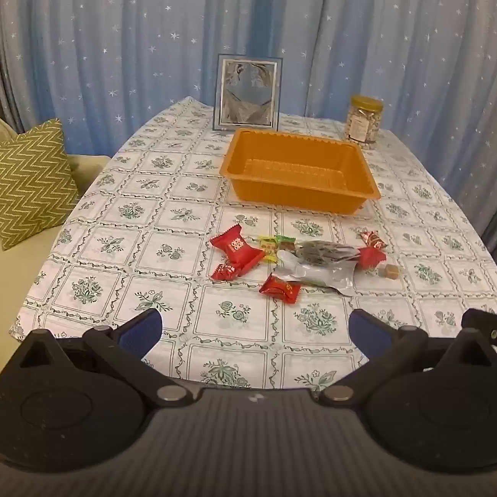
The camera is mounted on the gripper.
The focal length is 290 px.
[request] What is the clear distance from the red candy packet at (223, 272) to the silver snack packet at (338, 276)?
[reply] 5 centimetres
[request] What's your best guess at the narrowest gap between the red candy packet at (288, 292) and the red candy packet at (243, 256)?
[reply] 3 centimetres
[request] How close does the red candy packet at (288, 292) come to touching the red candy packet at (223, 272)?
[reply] 4 centimetres
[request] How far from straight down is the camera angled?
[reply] 45°
